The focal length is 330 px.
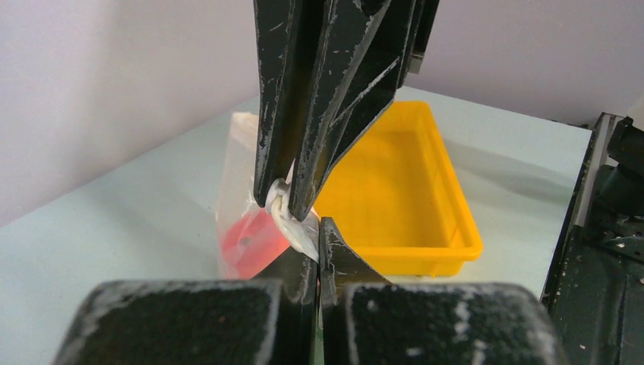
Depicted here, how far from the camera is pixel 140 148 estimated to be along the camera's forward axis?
67.3 centimetres

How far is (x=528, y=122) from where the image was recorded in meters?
0.678

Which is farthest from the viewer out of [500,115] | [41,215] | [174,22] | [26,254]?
[500,115]

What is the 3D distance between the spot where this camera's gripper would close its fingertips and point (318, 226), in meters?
0.018

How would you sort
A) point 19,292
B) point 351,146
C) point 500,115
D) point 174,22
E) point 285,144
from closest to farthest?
point 285,144 < point 351,146 < point 19,292 < point 174,22 < point 500,115

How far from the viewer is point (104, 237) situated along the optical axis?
1.608 ft

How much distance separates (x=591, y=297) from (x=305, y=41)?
17.63 inches

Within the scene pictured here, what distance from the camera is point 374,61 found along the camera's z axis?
13.5 centimetres

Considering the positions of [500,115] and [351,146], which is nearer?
[351,146]

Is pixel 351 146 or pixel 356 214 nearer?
pixel 351 146

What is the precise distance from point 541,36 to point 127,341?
0.859 meters

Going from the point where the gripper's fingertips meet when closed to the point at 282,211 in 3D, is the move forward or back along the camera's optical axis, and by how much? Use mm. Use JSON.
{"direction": "back", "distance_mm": 24}

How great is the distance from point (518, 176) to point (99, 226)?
2.258ft

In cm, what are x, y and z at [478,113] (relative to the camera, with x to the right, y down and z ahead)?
(33.8, -15.2, 71.6)

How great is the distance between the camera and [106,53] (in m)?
0.569

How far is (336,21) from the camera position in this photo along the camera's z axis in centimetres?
10.2

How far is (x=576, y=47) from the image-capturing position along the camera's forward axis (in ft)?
2.133

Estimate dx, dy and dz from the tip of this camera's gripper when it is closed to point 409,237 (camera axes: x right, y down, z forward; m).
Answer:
(0.121, 0.057, 0.307)

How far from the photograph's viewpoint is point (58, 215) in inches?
21.02

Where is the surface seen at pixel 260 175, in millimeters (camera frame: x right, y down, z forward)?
(-24, -3, 124)

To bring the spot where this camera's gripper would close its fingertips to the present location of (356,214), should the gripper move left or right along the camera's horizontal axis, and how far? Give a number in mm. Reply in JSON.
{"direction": "right", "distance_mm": 50}

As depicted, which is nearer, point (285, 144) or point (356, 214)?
point (285, 144)

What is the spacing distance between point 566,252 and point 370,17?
0.467m

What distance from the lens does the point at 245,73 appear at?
2.689 ft

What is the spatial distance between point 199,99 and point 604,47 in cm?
83.8

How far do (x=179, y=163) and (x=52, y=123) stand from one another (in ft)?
0.674

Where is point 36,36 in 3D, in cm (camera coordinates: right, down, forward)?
(-43.6, -22.2, 49.0)
